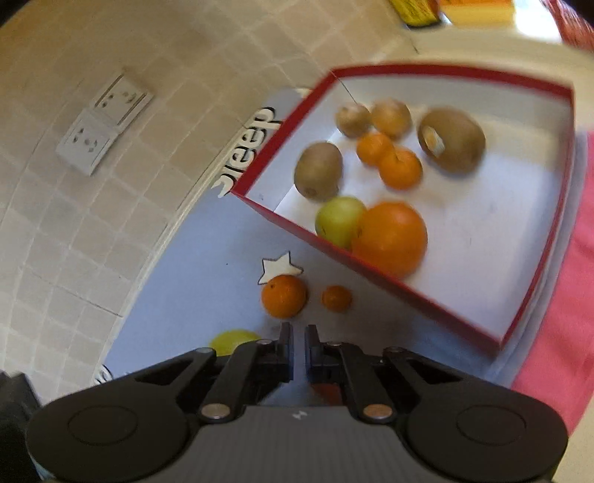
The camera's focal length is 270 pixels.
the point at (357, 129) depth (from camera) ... 29.7 centimeters
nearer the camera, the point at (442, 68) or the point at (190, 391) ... the point at (190, 391)
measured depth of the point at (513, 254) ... 16.3 centimeters
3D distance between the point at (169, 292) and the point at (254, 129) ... 30.8 centimeters
